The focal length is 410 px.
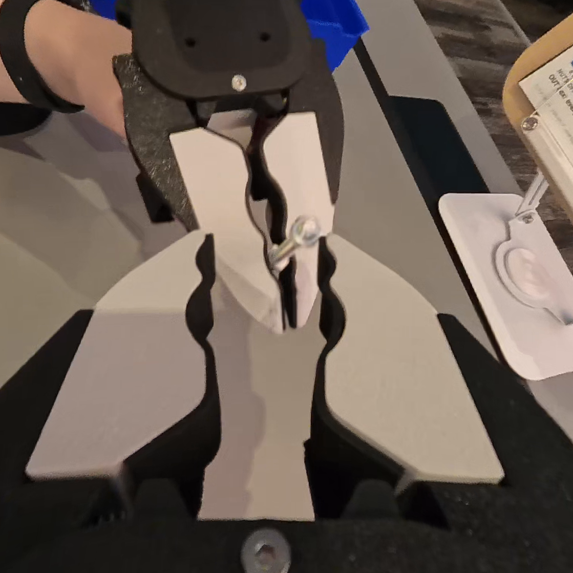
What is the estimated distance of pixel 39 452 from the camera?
2.47 inches

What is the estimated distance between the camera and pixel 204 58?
0.501 feet

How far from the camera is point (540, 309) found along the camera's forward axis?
48.2 centimetres

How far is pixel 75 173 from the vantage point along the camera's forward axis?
0.339 meters

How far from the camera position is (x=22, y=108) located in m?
0.328

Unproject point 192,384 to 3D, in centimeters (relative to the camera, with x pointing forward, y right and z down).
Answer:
(7.5, -1.8, 1.7)

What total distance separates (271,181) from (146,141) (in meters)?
0.051

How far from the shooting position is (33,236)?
0.306 m

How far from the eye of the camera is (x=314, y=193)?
176mm

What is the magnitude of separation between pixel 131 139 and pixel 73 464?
12.2 centimetres

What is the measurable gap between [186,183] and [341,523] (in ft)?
0.432

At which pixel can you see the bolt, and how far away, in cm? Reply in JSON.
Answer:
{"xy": [285, 249], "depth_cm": 15.8}

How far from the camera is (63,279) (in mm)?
303

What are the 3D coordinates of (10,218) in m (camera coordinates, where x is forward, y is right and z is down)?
(0.304, -0.214, -0.053)
